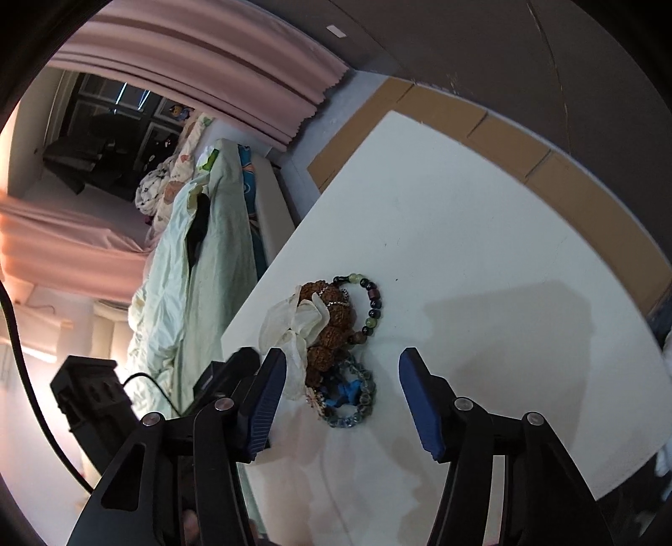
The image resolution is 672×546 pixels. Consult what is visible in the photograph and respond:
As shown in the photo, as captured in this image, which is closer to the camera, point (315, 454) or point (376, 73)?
point (315, 454)

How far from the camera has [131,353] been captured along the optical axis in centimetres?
115.8

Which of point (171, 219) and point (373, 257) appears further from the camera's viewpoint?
point (171, 219)

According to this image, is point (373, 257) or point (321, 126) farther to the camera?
point (321, 126)

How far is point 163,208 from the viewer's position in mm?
1488

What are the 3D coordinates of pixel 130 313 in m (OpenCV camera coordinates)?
(-1.364, 0.161, 1.278)

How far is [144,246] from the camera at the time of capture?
5.089ft

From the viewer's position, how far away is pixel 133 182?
5.002 ft

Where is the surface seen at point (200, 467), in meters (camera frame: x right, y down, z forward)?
(-0.034, 0.044, 0.046)

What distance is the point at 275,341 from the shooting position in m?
0.205

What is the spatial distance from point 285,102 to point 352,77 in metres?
0.455

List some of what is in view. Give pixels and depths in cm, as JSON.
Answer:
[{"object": "bow", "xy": [294, 332], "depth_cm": 19.1}]

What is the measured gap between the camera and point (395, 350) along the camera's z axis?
175mm

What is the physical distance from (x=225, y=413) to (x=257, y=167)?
135.8 centimetres

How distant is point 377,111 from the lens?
3.090 feet

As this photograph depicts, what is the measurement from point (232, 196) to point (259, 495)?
87.5cm

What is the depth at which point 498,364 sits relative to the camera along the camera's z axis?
0.121 metres

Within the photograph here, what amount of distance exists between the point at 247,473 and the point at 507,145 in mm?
903
